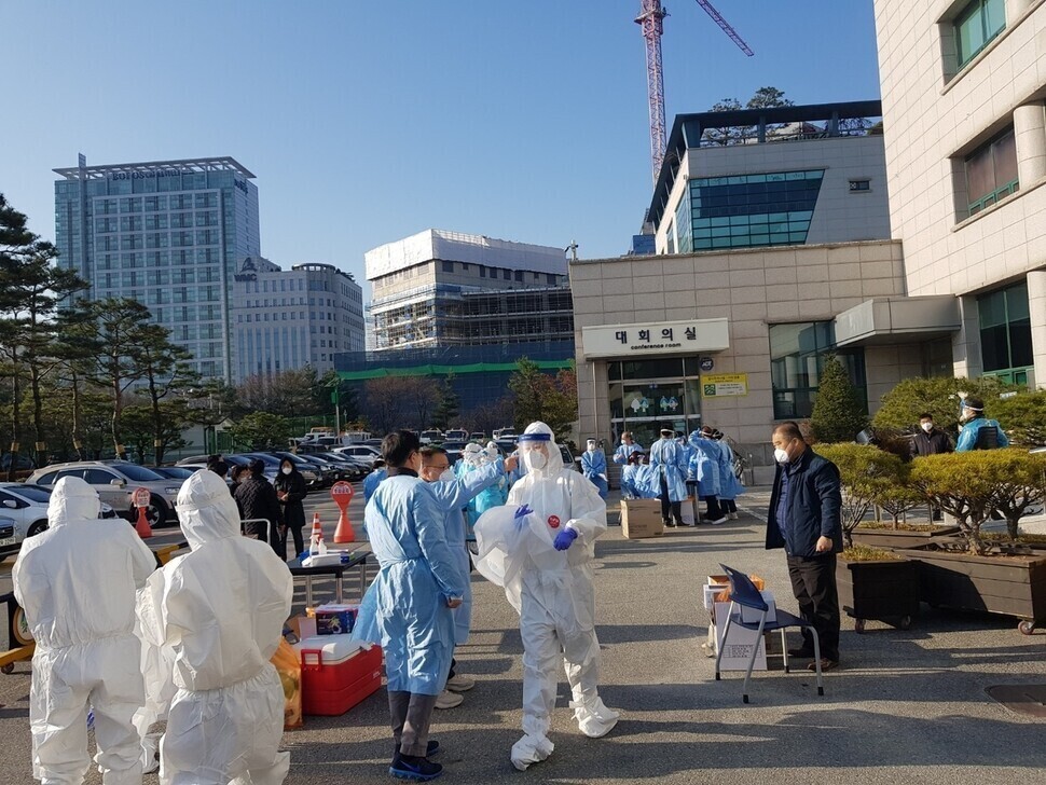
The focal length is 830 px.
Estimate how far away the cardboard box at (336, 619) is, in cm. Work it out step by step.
Endpoints: (314, 614), (358, 614)
Physical size ≈ 34.2 cm
Size in pixels = 358 - 314 = 44 px
Depth = focal length × physical size / size in pixels = 830 × 34.2 / 44 = 645.1 cm
